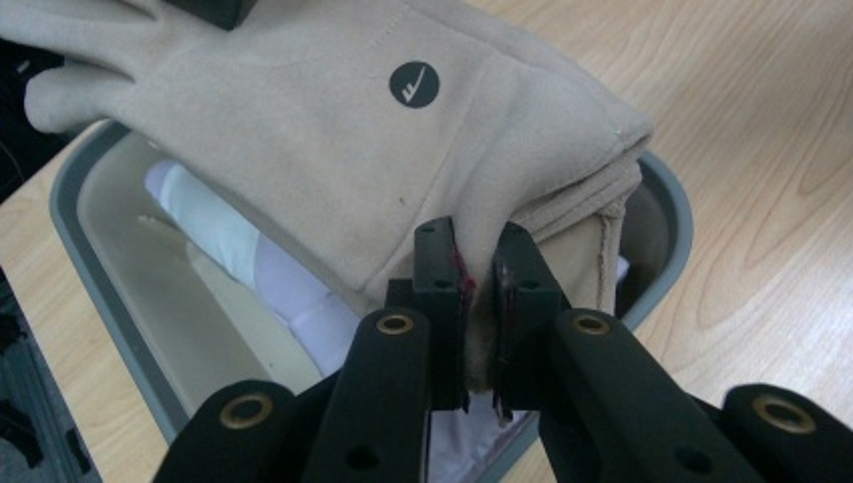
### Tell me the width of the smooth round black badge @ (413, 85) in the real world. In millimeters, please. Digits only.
15

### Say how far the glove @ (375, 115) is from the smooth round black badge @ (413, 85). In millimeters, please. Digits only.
16

